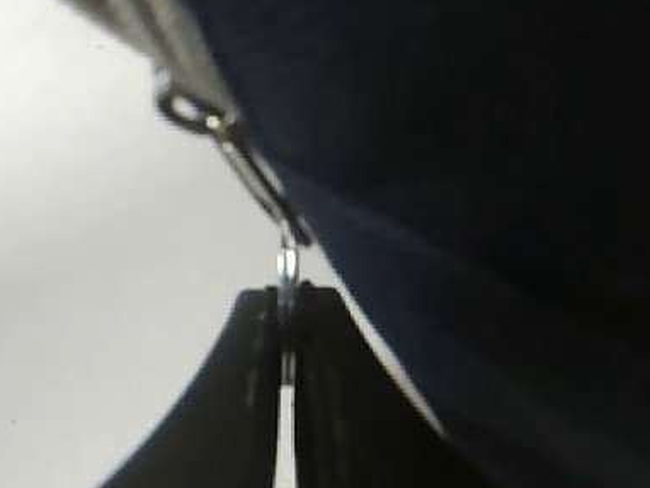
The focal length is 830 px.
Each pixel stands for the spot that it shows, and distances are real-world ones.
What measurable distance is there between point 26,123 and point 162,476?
0.519 ft

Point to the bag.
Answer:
[511,50]

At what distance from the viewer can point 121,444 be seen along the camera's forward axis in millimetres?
175

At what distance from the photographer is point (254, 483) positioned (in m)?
0.075

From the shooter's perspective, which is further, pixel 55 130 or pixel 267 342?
pixel 55 130

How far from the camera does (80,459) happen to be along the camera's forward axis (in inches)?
6.91

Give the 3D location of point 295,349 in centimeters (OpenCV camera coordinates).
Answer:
(-0.4, 1.3, 10.3)

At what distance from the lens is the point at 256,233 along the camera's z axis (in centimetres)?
18.5

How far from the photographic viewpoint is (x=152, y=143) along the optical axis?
7.88 inches

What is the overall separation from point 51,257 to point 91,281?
1.3 centimetres

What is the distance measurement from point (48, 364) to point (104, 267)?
2.4 centimetres

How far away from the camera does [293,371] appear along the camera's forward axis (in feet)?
0.343

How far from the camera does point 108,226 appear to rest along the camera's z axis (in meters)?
0.194

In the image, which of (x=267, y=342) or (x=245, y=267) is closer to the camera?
(x=267, y=342)

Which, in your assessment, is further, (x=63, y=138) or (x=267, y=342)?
(x=63, y=138)

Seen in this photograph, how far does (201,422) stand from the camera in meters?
0.085

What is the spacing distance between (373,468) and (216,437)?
15 millimetres

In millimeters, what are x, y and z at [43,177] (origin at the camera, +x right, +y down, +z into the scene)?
(-70, -16, 204)
